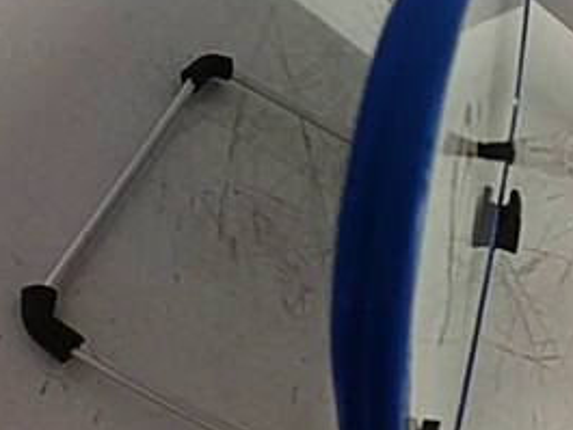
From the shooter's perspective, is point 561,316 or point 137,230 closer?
point 137,230

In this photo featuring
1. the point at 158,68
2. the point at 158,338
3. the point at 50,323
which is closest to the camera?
the point at 50,323

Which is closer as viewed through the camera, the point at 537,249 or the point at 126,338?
the point at 126,338

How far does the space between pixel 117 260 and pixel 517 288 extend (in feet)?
0.649

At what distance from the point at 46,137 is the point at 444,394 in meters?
0.184

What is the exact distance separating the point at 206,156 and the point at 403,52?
25.2 centimetres

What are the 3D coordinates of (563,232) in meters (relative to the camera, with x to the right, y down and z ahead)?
(0.155, 0.012, 0.396)

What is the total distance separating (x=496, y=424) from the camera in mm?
295

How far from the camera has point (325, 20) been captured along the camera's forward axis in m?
0.394

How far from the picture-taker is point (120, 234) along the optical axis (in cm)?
26.1

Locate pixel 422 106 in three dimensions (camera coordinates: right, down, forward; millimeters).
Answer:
(10, -8, 51)

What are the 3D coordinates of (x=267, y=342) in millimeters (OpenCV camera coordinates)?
(-8, 46, 266)

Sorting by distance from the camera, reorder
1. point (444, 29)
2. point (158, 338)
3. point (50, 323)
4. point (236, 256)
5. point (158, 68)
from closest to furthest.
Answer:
point (444, 29)
point (50, 323)
point (158, 338)
point (236, 256)
point (158, 68)

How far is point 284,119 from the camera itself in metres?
0.335

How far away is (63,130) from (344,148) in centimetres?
13.4

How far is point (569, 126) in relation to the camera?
467 mm

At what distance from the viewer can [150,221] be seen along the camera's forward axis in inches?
10.62

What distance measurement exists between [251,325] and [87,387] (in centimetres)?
6.8

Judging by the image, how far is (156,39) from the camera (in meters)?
0.320

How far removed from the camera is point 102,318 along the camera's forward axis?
24.0 cm

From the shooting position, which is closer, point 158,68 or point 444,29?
point 444,29

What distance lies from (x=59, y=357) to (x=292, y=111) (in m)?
0.168

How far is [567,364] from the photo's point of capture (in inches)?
13.27
